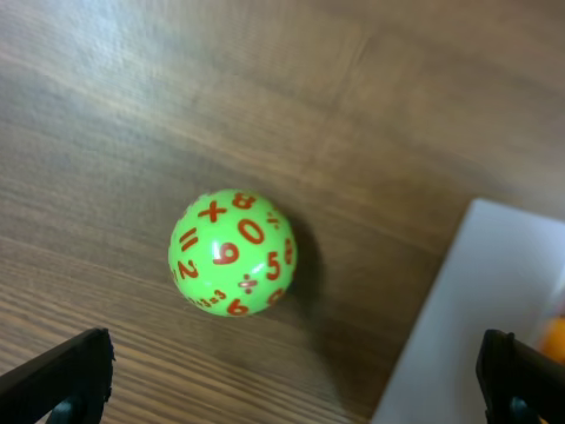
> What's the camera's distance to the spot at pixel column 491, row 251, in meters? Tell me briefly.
That's 0.196 m.
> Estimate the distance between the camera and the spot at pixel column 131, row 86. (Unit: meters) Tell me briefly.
0.225 m from the camera.
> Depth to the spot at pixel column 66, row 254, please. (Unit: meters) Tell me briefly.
It's roughly 0.240 m from the lens.
